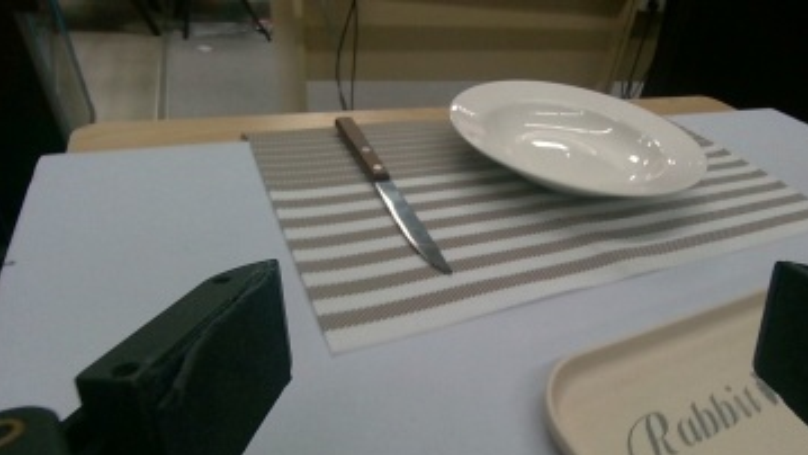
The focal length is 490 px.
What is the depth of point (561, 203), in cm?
37.0
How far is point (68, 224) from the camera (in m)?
0.273
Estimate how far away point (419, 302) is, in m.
0.264
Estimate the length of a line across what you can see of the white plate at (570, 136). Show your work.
Actual size ≈ 20.6 cm
Edge pixels: (450, 109), (703, 172)
Apparent size = √((703 - 450)² + (172 - 109)²) = 261 px
